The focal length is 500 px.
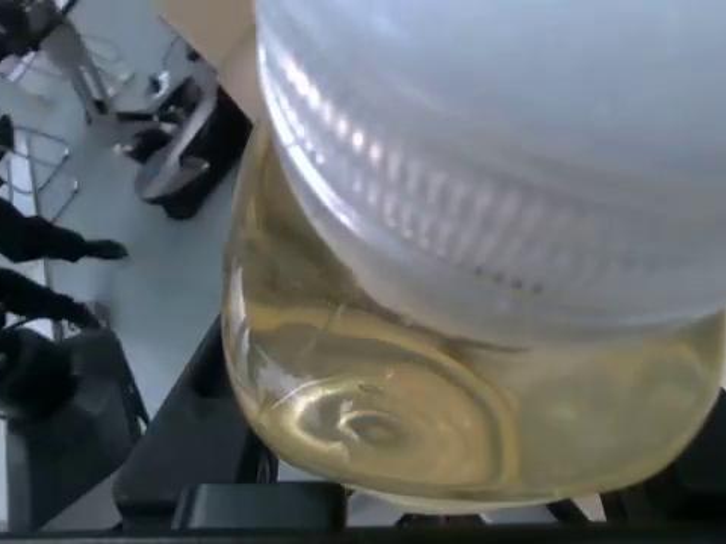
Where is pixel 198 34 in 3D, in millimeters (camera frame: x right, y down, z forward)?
(-279, -406, 849)

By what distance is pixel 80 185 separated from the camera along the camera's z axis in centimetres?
301.4

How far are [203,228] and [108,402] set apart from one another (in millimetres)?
1563

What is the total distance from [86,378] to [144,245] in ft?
5.92

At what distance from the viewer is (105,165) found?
115.93 inches

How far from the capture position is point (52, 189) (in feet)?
10.54

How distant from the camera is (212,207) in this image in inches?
83.73

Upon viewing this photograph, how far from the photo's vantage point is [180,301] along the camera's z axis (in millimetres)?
1968

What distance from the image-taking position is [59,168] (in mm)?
3320

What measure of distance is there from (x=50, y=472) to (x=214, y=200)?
169.8 cm

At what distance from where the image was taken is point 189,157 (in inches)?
84.53

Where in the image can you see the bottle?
[483, 302]

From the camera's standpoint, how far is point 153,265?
218.5cm

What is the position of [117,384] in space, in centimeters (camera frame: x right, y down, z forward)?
(-31.2, 14.3, 63.7)
